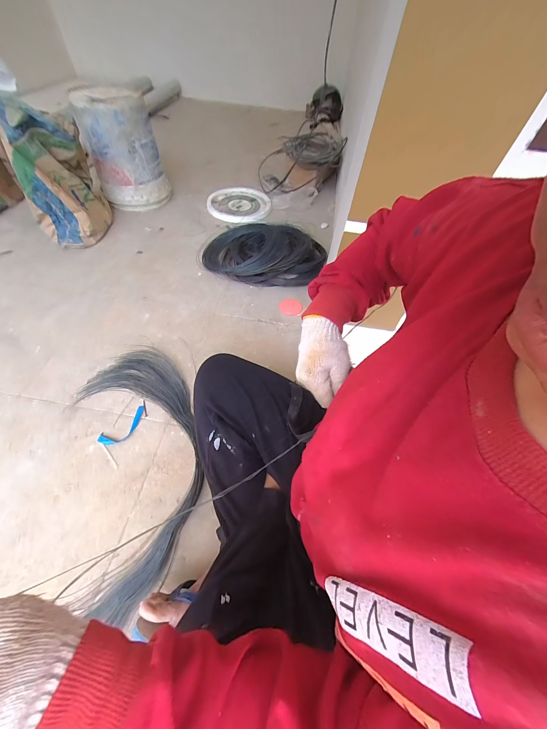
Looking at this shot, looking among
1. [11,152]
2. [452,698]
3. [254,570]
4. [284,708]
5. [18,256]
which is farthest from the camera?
[18,256]

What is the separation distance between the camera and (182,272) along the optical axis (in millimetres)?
931

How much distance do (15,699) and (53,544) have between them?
46.8cm

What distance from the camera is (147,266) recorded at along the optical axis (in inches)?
36.19

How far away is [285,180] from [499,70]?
105.9cm

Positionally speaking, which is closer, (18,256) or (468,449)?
(468,449)

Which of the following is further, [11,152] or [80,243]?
[80,243]

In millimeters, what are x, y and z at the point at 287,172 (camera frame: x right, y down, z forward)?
(72, -974, 1335)

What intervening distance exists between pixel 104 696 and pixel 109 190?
4.320 ft

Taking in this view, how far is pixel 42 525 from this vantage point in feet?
1.689

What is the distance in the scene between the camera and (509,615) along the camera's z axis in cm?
12.4

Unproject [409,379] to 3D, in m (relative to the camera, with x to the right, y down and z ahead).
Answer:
(0.115, 0.013, 0.223)

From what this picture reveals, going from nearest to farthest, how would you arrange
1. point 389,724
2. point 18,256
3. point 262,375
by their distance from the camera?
point 389,724 < point 262,375 < point 18,256

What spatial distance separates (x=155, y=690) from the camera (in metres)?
0.169

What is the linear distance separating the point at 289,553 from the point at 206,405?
26.5 cm

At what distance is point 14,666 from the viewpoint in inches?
5.96

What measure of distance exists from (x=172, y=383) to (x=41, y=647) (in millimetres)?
562

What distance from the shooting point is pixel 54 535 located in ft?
1.660

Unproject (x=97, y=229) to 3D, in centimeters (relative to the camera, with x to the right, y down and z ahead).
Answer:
(-64.4, -49.5, 96.1)

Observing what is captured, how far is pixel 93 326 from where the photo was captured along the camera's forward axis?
76.0cm

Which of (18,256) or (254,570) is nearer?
(254,570)

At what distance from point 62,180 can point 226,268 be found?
0.559 metres

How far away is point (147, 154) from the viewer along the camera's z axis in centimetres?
94.4
